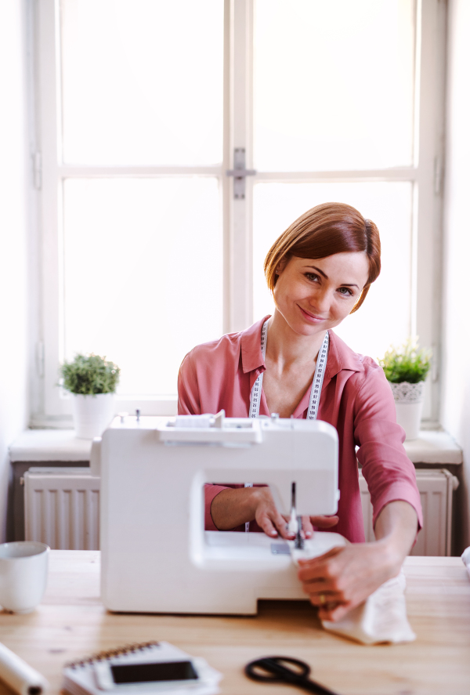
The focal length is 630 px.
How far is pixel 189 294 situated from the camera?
2.59 meters

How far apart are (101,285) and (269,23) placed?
124 centimetres

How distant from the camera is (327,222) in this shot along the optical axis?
146 cm

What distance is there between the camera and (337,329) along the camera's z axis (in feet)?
8.43

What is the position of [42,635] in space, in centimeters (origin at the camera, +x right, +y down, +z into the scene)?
(-31, 46, 101)

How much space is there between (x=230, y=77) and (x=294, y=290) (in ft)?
4.46

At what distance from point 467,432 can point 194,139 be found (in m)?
1.54

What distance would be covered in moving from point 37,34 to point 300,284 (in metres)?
1.76

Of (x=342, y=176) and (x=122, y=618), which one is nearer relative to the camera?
(x=122, y=618)

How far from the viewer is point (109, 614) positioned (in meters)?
1.10

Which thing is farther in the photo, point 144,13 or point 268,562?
point 144,13

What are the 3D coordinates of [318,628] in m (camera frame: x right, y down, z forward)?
(0.14, 0.47, 1.05)

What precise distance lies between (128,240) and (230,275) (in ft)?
1.48

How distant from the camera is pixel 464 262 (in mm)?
2209

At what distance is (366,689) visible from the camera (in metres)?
0.87

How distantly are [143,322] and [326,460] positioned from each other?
1.61 metres

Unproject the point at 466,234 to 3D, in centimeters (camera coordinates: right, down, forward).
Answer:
(80, -39, 218)

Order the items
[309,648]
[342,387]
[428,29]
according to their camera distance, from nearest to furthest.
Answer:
[309,648]
[342,387]
[428,29]

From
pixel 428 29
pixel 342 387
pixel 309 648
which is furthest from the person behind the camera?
pixel 428 29

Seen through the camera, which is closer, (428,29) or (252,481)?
(252,481)

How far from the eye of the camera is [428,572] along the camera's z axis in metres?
1.27

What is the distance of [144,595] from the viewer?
1.10 metres

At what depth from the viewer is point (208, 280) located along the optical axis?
259 centimetres
